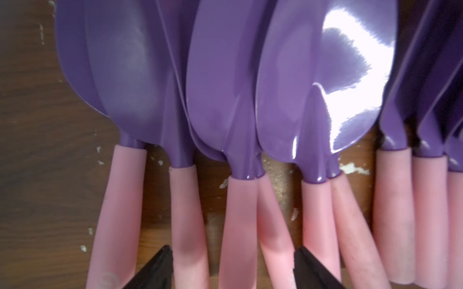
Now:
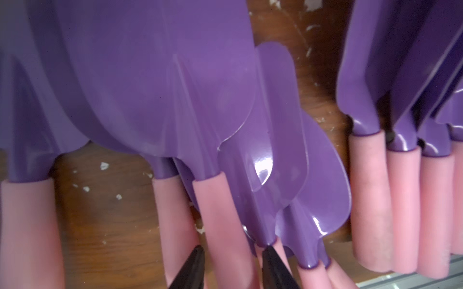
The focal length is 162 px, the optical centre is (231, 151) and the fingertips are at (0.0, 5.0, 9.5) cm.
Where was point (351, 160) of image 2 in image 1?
[379, 171]
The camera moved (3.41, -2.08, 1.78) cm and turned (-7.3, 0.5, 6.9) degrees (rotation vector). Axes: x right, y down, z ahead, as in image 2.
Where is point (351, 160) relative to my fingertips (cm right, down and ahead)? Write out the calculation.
Match in image 1: (379, 171)
Lens distortion: small
Without the rotation = (379, 171) rotated by (7.3, -0.5, -6.9) degrees = (376, 133)
Shift in y = 133 - 160 = -27 px
Pixels from centre = 133 - 151 = -18 px
Depth = (focal length × move down - pixels from centre × move ahead) / shift = (162 × (-2.08) - (-18) × 1.78) / (-27) = (-336.96 - (-32.04)) / (-27) = -304.92 / (-27) = 11.3 cm
Right of the camera = (x - centre x) × depth / focal length = (351 - 231) × 11.3 / 162 = 8.4 cm
Down from the camera = (y - centre y) × depth / focal length = (160 - 151) × 11.3 / 162 = 0.6 cm
From the fingertips = (right, down, depth) - fingertips = (8.4, 0.6, 11.3) - (0.0, 5.0, 9.5) = (8.4, -4.4, 1.8) cm
Is that point where the fingertips would close? no
